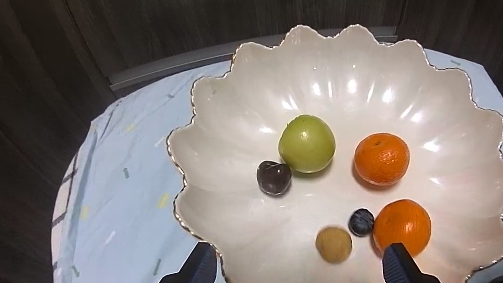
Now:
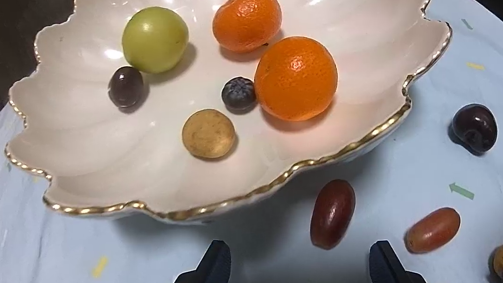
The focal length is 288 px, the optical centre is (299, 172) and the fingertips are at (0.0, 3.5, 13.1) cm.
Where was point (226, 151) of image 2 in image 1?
[343, 259]
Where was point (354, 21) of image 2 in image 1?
[454, 181]
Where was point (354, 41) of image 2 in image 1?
[448, 201]
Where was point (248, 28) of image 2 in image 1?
[383, 173]
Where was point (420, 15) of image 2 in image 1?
[500, 213]
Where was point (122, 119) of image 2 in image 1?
[263, 199]
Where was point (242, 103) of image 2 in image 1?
[363, 231]
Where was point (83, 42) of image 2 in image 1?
[234, 103]
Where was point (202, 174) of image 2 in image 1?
[324, 273]
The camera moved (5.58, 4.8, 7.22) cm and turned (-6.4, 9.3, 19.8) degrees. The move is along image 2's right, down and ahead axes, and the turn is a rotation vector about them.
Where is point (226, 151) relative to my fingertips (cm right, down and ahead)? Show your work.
Match in image 1: (343, 259)
Lens distortion: too large to triangulate
Depth ~ 14.6 cm
Right of the camera = (x - centre x) * depth / focal length = (226 - 299) * 14.6 / 288 = -3.7 cm
Down from the camera = (y - centre y) * depth / focal length = (151 - 172) * 14.6 / 288 = -1.1 cm
From the fingertips = (right, down, depth) - fingertips = (-3.7, -1.1, 14.6) - (0.0, 3.5, 13.1) = (-3.7, -4.6, 1.5) cm
If I closed now, would that point be between the fingertips? no
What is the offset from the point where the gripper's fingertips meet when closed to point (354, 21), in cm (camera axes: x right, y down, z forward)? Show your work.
Match in image 1: (454, 181)
Lens distortion: too large to triangulate
Depth ~ 18.7 cm
Right of the camera ~ 4.0 cm
Down from the camera ~ -11.1 cm
From the fingertips = (right, down, depth) - fingertips = (4.0, -11.1, 18.7) - (0.0, 3.5, 13.1) = (4.0, -14.6, 5.6) cm
If I closed now, would that point be between the fingertips? no
